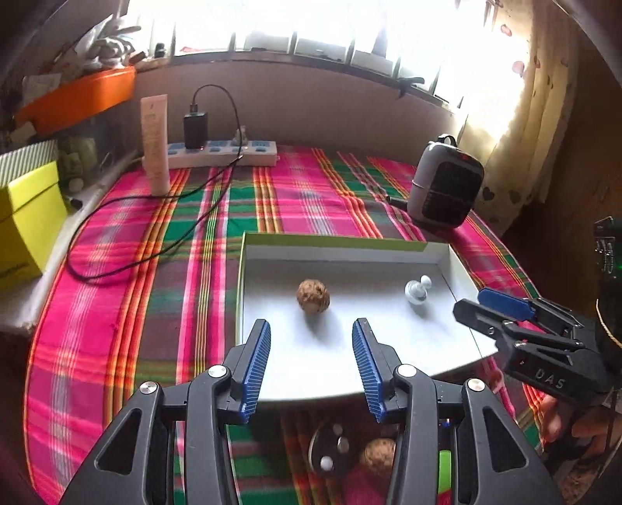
Input: Which is nearer to the camera, would you say: the power strip @ (219, 153) or the brown pitted ball @ (311, 295)?
Output: The brown pitted ball.
Input: Before I pick it up, is the brown pitted ball @ (311, 295) wider than 0.5 inches?
Output: Yep.
